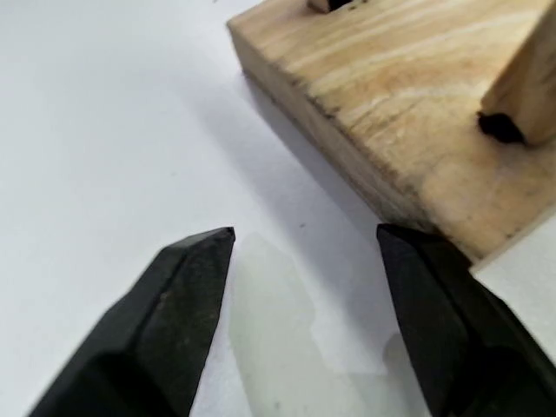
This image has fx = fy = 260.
1. Length of the straight line joining the spot at pixel (443, 191) and the seat board at pixel (408, 95)?
I'd say 3.9 cm.
2. Of the seat board at pixel (408, 95) and the spot at pixel (222, 118), which has the smaller depth?
Closer: the seat board at pixel (408, 95)
3. dist the spot at pixel (327, 302) to the spot at pixel (222, 118)?
Approximately 11.5 cm.
4. What distance is the spot at pixel (309, 24) from the camera at?
Estimated at 12.3 cm.
5. the camera and the spot at pixel (327, 302) more than 4.5 cm apart? Return a boolean.
true
6. Estimate the camera's range to the spot at pixel (443, 191).
Approximately 7.3 cm.
